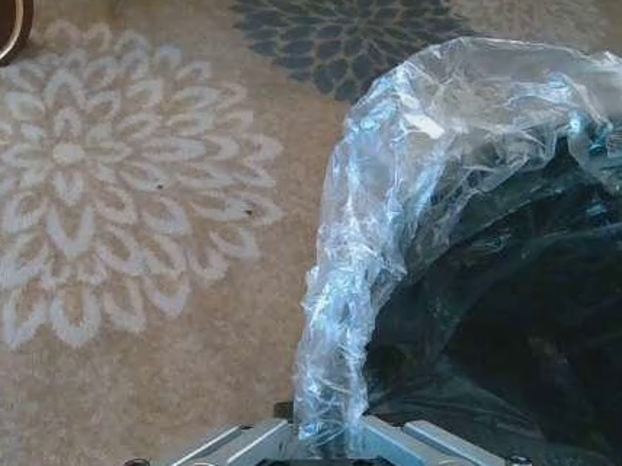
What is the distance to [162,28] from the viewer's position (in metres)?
0.749

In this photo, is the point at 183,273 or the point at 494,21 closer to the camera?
the point at 183,273

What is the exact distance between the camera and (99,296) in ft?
1.621

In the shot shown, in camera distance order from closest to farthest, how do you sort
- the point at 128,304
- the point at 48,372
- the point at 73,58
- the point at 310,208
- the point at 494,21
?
the point at 48,372 < the point at 128,304 < the point at 310,208 < the point at 73,58 < the point at 494,21

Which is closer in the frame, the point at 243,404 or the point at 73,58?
the point at 243,404

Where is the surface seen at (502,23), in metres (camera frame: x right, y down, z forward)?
(0.304, -0.333, 0.960)

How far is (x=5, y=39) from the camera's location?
2.031ft

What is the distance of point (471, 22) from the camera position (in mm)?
942

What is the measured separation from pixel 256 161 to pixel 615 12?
31.75 inches

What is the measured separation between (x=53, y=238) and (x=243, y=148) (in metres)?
0.231

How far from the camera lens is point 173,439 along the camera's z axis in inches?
17.10

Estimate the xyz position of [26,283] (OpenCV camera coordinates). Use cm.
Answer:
(-24.9, 4.4, 48.5)

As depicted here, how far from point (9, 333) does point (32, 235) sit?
10.2 centimetres

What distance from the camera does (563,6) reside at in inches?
41.27

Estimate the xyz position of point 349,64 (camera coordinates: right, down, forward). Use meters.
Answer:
(0.051, -0.226, 0.796)

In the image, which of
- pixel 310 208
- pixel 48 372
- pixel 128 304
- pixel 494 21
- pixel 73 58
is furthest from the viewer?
pixel 494 21

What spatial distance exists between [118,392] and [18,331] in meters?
0.100

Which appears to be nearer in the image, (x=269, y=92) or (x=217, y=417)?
(x=217, y=417)

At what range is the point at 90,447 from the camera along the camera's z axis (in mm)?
415

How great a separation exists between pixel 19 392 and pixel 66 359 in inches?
1.70

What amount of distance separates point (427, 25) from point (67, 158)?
1.924 ft

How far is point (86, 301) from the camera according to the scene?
489mm

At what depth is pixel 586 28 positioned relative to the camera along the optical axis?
101.6 cm
